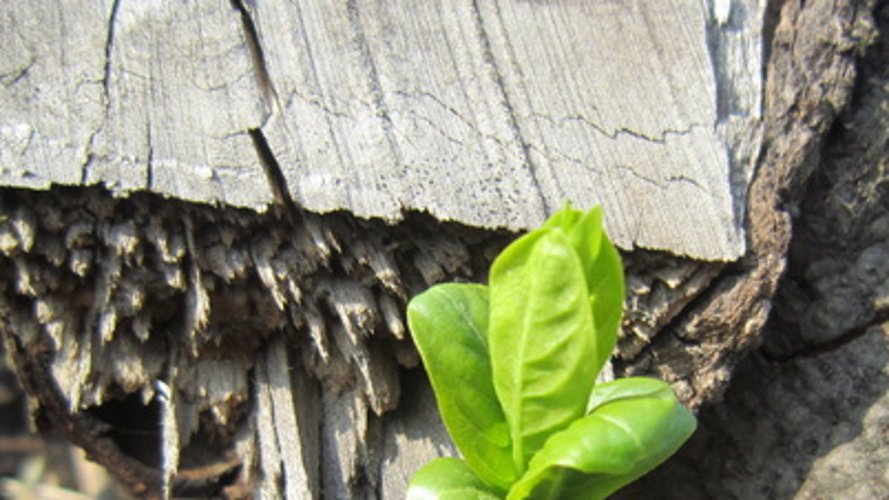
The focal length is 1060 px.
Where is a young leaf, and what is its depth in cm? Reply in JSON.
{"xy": [540, 337], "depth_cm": 14.4}
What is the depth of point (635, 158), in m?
0.164
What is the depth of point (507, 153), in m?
0.162
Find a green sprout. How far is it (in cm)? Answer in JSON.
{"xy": [536, 397], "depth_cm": 15.0}
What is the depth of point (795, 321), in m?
0.181
